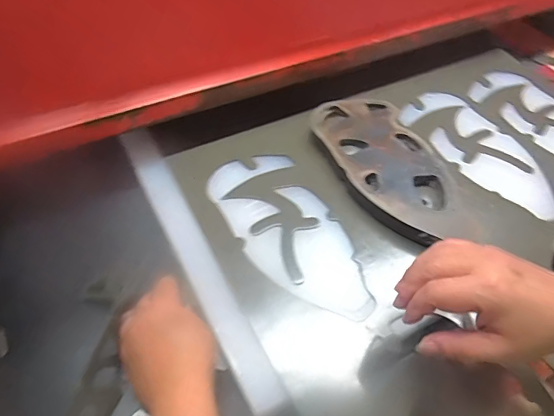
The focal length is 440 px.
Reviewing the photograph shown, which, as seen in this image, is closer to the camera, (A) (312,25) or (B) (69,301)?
(B) (69,301)

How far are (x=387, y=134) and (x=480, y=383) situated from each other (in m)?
0.294

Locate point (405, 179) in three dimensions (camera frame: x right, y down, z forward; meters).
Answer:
(0.146, -0.033, 0.501)

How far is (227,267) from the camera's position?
0.443 meters

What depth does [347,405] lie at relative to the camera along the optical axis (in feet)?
1.223

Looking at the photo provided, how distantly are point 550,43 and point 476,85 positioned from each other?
29.1cm

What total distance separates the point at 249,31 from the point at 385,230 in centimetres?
60.7

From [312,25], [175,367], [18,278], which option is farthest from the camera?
[312,25]

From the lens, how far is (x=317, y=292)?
435 millimetres

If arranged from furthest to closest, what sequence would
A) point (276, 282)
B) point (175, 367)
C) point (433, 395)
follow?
point (276, 282), point (433, 395), point (175, 367)

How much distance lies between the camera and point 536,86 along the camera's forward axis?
0.659m

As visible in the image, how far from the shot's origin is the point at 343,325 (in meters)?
0.412

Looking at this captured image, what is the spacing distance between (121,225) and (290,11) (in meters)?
0.578

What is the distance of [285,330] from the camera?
1.346 feet

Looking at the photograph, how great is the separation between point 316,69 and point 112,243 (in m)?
0.336

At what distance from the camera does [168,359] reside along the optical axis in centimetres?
34.3

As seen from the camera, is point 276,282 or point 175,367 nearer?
point 175,367

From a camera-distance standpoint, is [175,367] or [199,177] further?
[199,177]

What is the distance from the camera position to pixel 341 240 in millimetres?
475

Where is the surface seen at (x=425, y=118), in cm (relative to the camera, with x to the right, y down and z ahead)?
(20.0, -12.0, 59.7)

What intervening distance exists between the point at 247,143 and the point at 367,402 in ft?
1.090

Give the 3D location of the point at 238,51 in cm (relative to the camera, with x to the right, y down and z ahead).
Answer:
(-8.3, -33.7, 95.1)

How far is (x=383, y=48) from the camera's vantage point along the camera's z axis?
1.960ft
